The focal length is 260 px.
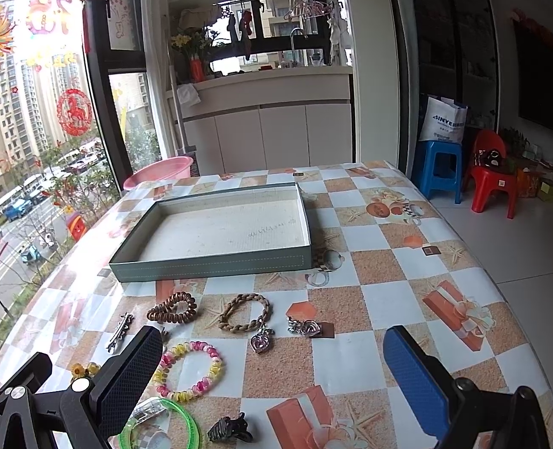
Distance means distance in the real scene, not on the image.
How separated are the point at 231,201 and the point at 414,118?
1408 millimetres

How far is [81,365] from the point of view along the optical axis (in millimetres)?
210

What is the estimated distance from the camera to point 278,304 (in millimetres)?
283

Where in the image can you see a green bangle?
(159, 438)

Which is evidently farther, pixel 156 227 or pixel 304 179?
pixel 304 179

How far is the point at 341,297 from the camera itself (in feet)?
0.921

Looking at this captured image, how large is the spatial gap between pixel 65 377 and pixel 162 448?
6.39 inches

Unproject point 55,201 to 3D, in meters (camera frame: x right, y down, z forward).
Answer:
(-0.934, -0.131, 0.817)

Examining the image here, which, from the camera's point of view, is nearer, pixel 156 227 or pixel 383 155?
pixel 156 227

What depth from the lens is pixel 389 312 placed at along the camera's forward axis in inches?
9.91

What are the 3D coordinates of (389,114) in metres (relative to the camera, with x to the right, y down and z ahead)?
(0.666, -0.674, 1.367)

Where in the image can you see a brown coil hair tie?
[171,308]

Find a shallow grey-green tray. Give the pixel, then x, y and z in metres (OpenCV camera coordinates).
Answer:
(210,267), at (-0.084, 0.053, 0.323)

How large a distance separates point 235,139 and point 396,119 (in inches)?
40.27

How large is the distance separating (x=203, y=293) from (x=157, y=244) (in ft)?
0.544

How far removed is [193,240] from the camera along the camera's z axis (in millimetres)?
410

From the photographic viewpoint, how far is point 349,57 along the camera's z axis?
1439 millimetres

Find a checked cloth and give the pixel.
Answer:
(368, 261)

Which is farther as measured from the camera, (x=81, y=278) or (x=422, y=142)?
(x=422, y=142)

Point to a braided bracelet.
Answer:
(246, 311)

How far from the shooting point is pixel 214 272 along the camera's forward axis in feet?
1.078

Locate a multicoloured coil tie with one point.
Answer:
(188, 371)

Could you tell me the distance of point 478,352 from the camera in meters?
0.181
